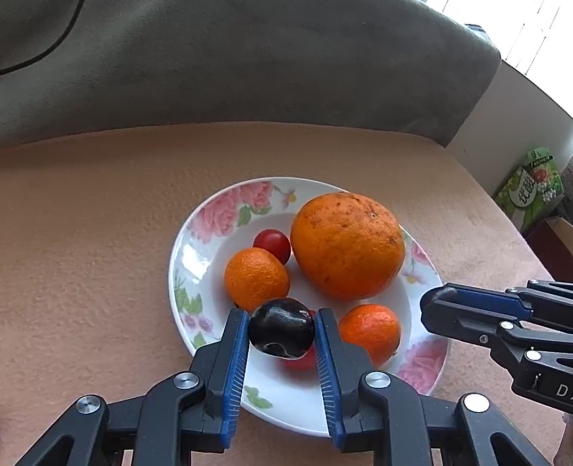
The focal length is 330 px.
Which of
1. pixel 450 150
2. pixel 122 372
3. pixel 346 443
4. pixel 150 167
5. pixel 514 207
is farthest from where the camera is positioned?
pixel 514 207

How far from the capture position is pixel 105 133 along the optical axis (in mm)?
252

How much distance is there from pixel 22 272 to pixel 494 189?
87.7cm

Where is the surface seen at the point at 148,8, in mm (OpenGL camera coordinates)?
(-96, 158, -176)

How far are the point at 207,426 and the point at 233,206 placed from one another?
16.1 centimetres

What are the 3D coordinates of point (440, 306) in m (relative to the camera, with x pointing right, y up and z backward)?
(0.082, -0.039, -0.157)

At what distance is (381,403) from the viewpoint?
71mm

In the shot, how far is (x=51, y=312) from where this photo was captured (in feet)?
0.490

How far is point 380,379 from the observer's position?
0.078 metres

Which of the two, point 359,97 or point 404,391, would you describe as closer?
point 404,391

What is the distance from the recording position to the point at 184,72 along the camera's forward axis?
8.85 inches

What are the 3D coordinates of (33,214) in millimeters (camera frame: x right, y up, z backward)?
(-182, 14, -184)

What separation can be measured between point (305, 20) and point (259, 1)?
0.048 metres

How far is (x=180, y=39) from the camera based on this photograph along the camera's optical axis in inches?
7.97

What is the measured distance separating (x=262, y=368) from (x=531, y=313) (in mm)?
160

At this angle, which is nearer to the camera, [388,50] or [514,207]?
[388,50]

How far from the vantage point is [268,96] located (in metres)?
0.287

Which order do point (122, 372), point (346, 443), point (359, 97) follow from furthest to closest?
point (359, 97)
point (122, 372)
point (346, 443)

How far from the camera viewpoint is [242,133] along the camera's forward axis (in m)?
0.300

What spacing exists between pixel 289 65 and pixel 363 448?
286 millimetres

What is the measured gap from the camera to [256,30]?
22.5 centimetres

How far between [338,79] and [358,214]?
188 millimetres
